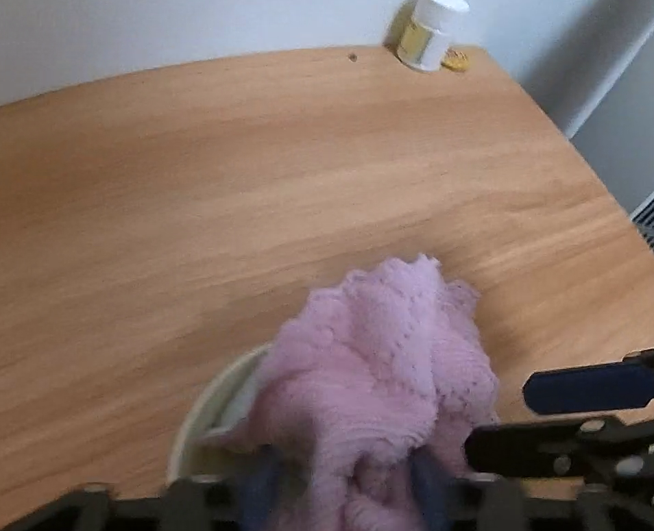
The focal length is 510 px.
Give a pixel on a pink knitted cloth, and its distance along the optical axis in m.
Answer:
(386, 370), 0.149 m

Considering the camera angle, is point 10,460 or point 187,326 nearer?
point 10,460

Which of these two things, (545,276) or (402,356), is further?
(545,276)

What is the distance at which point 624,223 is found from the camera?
0.39 metres

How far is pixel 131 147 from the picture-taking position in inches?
11.37

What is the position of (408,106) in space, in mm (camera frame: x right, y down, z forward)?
(61, -123, 380)

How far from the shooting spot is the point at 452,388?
0.15 meters

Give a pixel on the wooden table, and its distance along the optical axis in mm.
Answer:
(71, 219), 251 mm

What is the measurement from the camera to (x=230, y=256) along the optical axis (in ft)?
0.87

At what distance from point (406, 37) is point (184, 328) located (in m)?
0.31

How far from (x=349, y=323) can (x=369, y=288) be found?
1.3 centimetres

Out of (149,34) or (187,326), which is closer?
(187,326)

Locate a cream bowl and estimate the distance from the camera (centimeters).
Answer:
(208,411), 14.7 centimeters

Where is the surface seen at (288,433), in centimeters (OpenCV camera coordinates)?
(-1.1, 4.7, 13.9)

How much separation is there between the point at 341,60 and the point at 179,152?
16.9 cm

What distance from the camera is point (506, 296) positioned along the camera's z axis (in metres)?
0.30

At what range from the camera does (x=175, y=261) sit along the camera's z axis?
254 millimetres

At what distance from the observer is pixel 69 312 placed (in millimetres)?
223

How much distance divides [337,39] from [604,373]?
0.33 meters

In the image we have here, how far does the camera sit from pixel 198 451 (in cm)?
14.1
